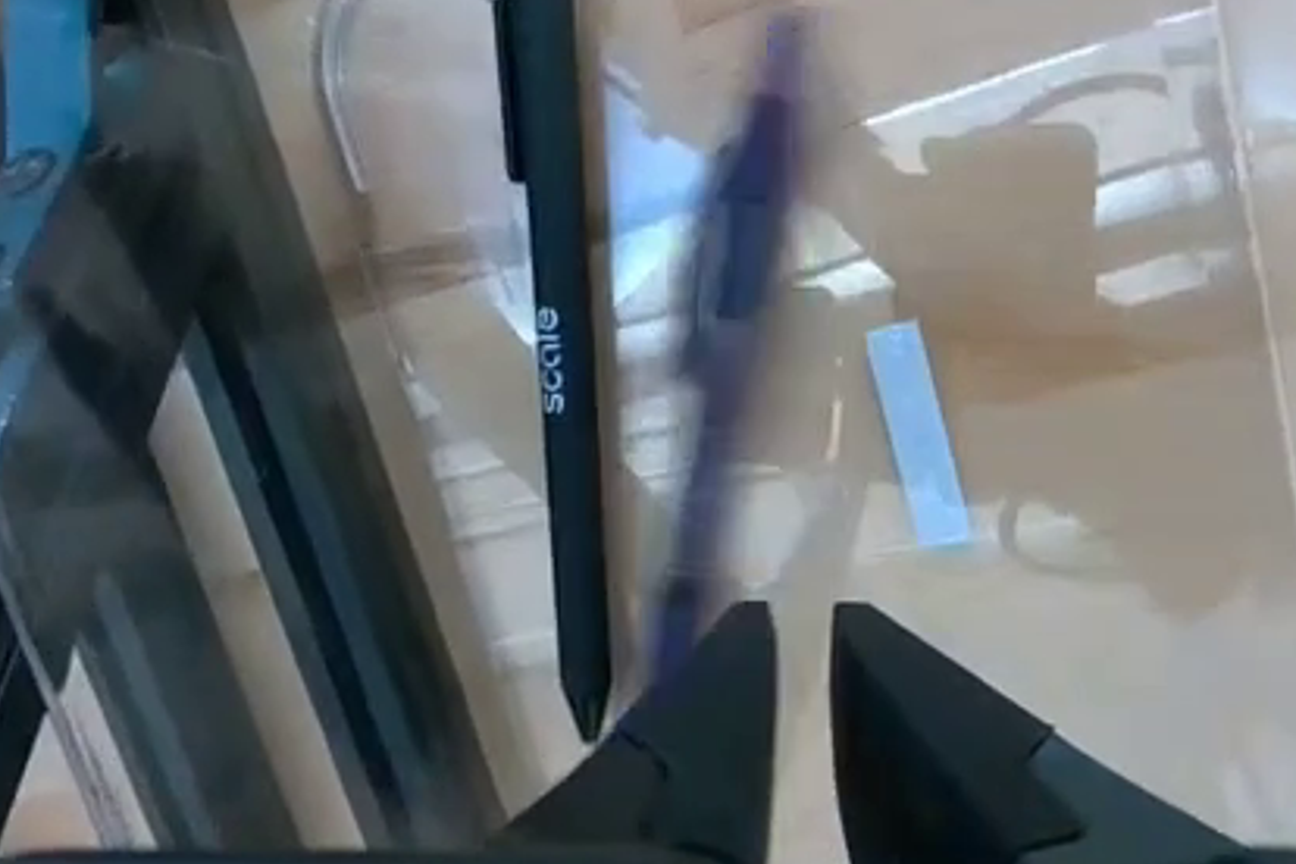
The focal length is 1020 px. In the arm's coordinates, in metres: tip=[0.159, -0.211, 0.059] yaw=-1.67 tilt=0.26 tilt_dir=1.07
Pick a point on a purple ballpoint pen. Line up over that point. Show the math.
Purple ballpoint pen: pixel (740, 233)
Where the gripper would land: (881, 486)
Offset right in the image: about -0.025 m
Offset up in the image: about 0.044 m
Image right, in the arm's axes = (cos(yaw), sin(yaw)) = (cos(-1.67), sin(-1.67)) = (-0.099, -0.995)
Image up, in the arm's axes = (-sin(yaw), cos(yaw)) = (0.995, -0.099)
Move = offset right * image right + offset up * image up = -0.025 * (-0.099, -0.995) + 0.044 * (0.995, -0.099) = (0.046, 0.021) m
Goal = tip + move = (0.159, -0.211) + (0.046, 0.021) = (0.205, -0.190) m
Distance to move = sqrt(0.046^2 + 0.021^2) = 0.051 m
Lined up before moving (within 0.02 m)? 0.051 >= 0.02, so no
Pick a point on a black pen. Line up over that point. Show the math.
Black pen: pixel (540, 4)
Where the gripper would land: (881, 486)
Offset right in the image: about -0.058 m
Offset up in the image: about 0.081 m
Image right, in the arm's axes = (cos(yaw), sin(yaw)) = (cos(-1.67), sin(-1.67)) = (-0.099, -0.995)
Image up, in the arm's axes = (-sin(yaw), cos(yaw)) = (0.995, -0.099)
Move = offset right * image right + offset up * image up = -0.058 * (-0.099, -0.995) + 0.081 * (0.995, -0.099) = (0.086, 0.050) m
Goal = tip + move = (0.159, -0.211) + (0.086, 0.050) = (0.245, -0.161) m
Distance to move = sqrt(0.086^2 + 0.050^2) = 0.099 m
Lined up before moving (within 0.02 m)? 0.099 >= 0.02, so no
